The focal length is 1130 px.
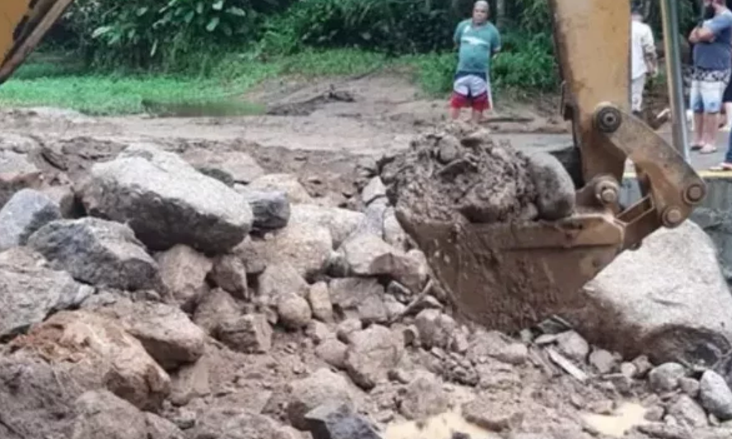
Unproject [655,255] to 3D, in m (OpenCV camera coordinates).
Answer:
(1.84, 0.23, 7.12)

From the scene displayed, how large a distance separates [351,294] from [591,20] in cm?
242

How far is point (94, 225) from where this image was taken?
563 centimetres

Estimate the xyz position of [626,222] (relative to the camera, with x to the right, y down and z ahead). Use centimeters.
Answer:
(113, 1, 487)

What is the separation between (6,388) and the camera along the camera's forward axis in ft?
13.7

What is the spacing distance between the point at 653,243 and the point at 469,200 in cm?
150

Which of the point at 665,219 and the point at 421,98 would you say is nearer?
the point at 665,219

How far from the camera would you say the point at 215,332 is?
5.74m

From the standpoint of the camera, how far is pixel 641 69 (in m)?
9.75

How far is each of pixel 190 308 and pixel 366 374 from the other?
0.97 meters

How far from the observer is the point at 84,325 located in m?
4.96

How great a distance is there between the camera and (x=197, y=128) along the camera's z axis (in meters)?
11.4

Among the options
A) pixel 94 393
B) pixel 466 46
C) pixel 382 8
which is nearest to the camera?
pixel 94 393

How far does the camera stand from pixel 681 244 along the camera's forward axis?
7.31 metres

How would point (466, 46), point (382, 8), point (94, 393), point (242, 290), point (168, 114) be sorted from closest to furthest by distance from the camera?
point (94, 393)
point (242, 290)
point (466, 46)
point (168, 114)
point (382, 8)

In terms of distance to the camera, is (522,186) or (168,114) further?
(168,114)

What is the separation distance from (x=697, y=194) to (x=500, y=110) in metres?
8.47

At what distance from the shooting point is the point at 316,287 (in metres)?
6.29

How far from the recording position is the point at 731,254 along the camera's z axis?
853 centimetres

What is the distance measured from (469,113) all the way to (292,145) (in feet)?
7.84

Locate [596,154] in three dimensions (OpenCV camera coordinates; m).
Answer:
(0.97, -0.27, 4.72)

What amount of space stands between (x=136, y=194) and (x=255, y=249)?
0.81 m

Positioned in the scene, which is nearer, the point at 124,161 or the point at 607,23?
the point at 607,23
